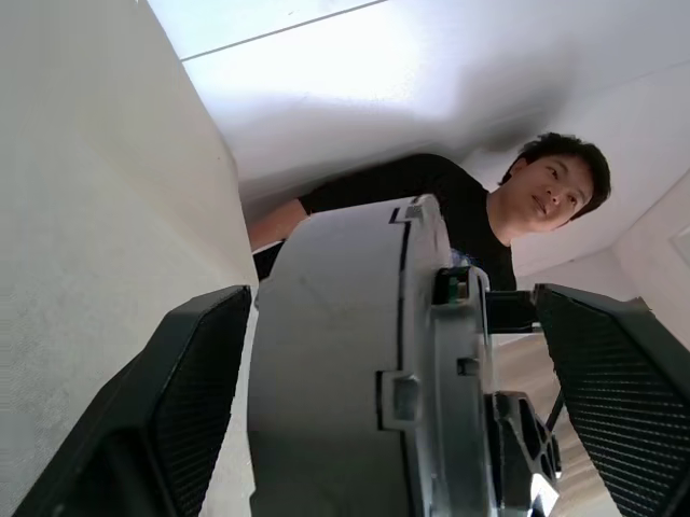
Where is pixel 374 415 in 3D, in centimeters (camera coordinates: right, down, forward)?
(0.5, 2.8, 7.6)

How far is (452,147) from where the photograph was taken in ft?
3.279

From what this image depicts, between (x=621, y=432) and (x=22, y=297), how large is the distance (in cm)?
21.0

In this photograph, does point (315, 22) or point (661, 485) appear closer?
point (661, 485)

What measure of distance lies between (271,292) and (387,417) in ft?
0.121

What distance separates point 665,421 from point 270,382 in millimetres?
66

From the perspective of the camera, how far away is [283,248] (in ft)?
0.341

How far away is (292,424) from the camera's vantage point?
7.9cm

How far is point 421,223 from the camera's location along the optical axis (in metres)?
0.101

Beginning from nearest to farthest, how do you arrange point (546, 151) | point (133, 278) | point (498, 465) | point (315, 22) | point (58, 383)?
point (498, 465)
point (58, 383)
point (133, 278)
point (315, 22)
point (546, 151)

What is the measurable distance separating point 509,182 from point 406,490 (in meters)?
0.934

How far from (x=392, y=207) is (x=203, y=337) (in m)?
0.055

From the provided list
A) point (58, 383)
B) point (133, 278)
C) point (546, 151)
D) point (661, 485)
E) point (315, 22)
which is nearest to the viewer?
point (661, 485)

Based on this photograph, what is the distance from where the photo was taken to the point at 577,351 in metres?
0.085

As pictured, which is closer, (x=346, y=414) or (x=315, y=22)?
(x=346, y=414)

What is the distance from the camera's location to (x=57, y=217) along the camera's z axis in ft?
0.706

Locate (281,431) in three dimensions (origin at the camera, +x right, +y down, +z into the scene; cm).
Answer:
(-1.2, 3.2, 7.9)

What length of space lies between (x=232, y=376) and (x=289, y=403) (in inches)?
0.85

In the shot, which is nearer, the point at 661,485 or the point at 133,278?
the point at 661,485

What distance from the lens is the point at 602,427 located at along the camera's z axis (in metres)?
0.078

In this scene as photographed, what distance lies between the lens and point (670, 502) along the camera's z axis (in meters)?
0.063

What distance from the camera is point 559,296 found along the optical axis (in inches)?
3.62

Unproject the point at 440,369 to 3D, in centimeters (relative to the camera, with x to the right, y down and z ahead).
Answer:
(1.9, 2.3, 8.6)
